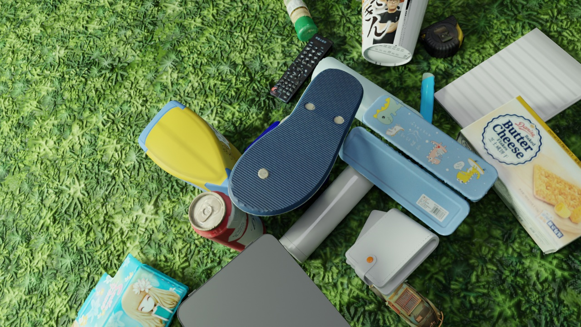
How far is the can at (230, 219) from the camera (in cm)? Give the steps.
Edges: (193, 200), (253, 241)
Actual size across the view ≈ 11.2 cm
Size in pixels = √((253 − 193)² + (241 − 200)²) = 73 px
Focal length ≈ 420 px
Depth = focal length × actual size ÷ size in pixels = 420 × 11.2 ÷ 73 = 64.4 cm
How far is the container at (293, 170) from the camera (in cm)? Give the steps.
Edges: (245, 212), (335, 122)
Actual size across the view ≈ 21.1 cm
Size in pixels = √((335 − 245)² + (212 − 122)²) = 127 px
Depth = focal length × actual size ÷ size in pixels = 420 × 21.1 ÷ 127 = 69.8 cm
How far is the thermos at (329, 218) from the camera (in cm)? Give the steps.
Edges: (361, 174), (289, 252)
Actual size across the view ≈ 17.1 cm
Size in pixels = √((361 − 289)² + (252 − 174)²) = 106 px
Depth = focal length × actual size ÷ size in pixels = 420 × 17.1 ÷ 106 = 67.8 cm
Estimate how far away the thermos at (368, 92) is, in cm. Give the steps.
Edges: (325, 57), (419, 116)
Actual size across the view ≈ 19.0 cm
Size in pixels = √((419 − 325)² + (116 − 57)²) = 111 px
Depth = focal length × actual size ÷ size in pixels = 420 × 19.0 ÷ 111 = 71.9 cm
